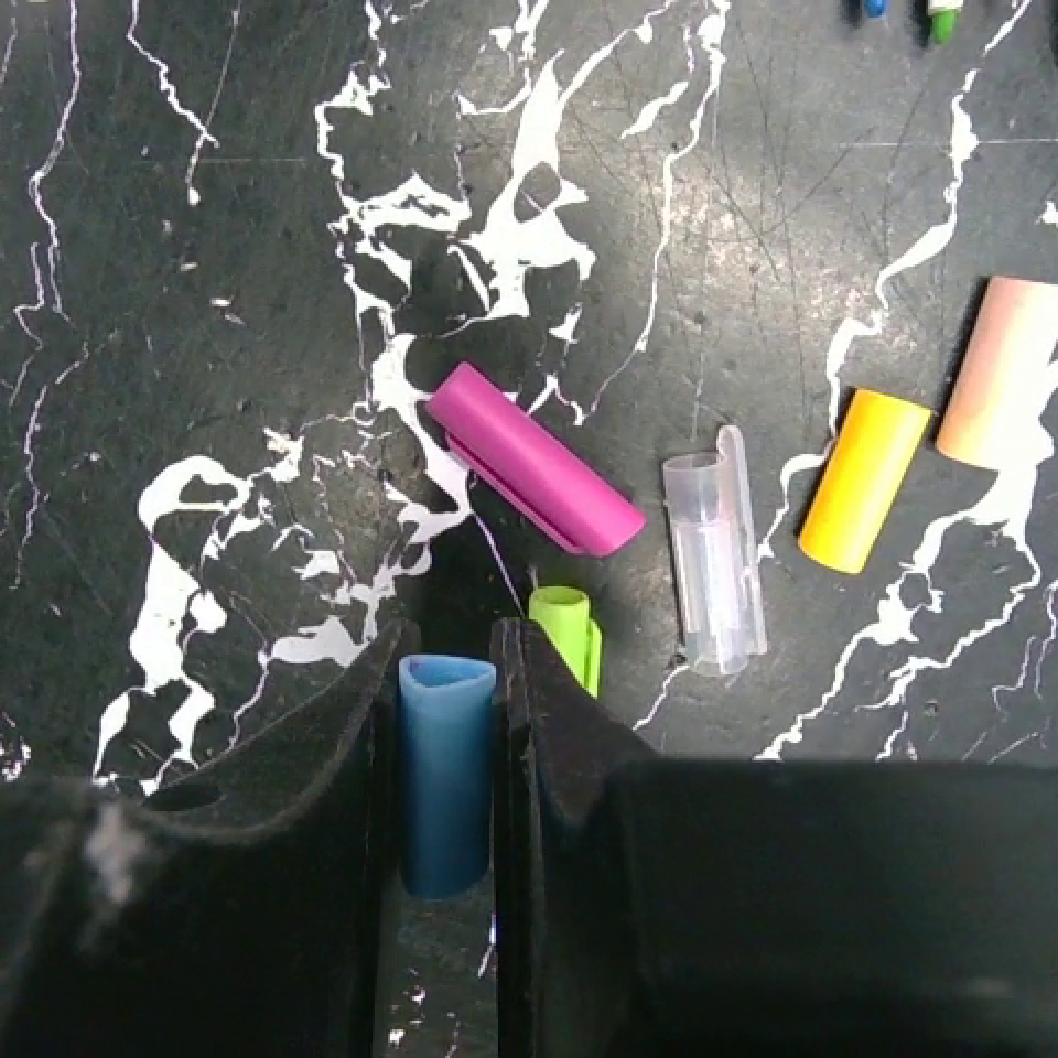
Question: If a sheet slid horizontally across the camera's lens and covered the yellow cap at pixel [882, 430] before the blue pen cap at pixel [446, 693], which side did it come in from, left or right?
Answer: right

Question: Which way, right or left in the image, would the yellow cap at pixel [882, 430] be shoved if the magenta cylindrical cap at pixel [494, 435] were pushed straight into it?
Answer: right

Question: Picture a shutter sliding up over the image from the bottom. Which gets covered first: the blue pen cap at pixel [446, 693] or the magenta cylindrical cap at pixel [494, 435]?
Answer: the blue pen cap

